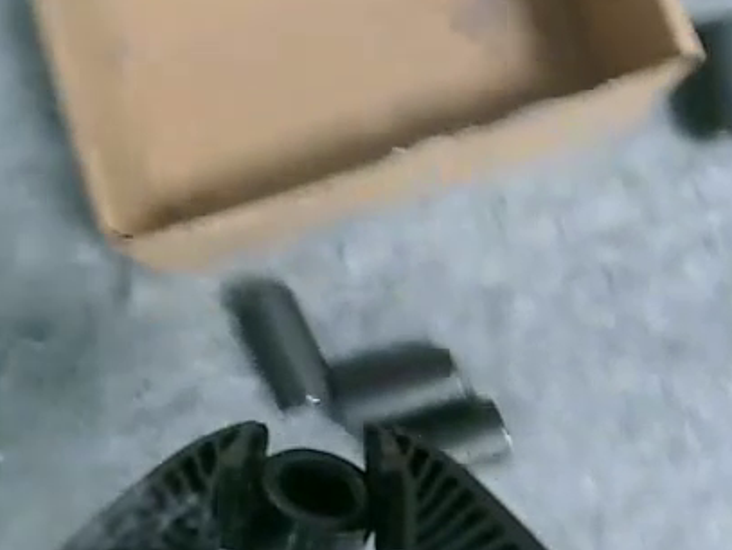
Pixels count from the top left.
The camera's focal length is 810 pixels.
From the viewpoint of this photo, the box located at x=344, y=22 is 261 mm away.
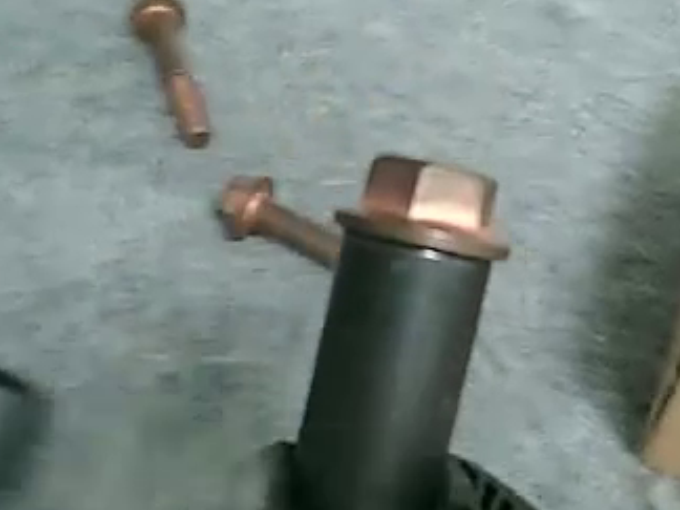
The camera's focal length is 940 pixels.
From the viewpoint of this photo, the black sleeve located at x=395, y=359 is 107 mm away.
